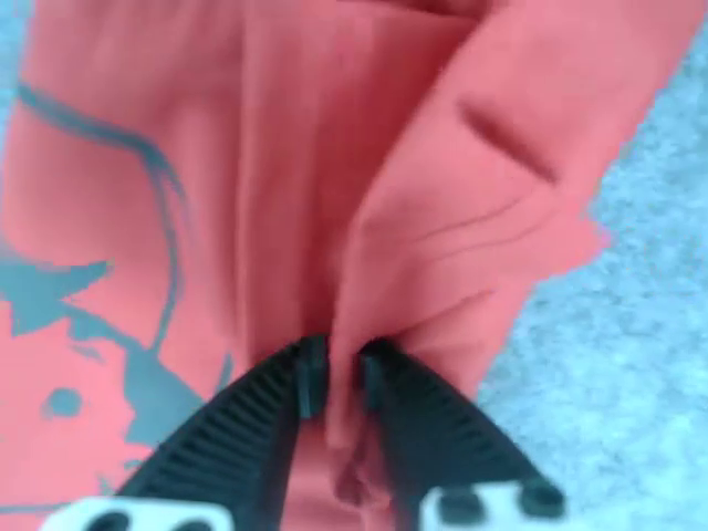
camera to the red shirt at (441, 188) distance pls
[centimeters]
Approximately 11.6 centimeters.
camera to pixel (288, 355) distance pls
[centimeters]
Approximately 11.9 centimeters.
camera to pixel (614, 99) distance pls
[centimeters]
Approximately 10.9 centimeters.
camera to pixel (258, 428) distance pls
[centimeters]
Approximately 9.7 centimeters.
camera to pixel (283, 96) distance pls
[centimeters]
Approximately 11.4 centimeters.
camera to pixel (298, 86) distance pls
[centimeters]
Approximately 11.3 centimeters.
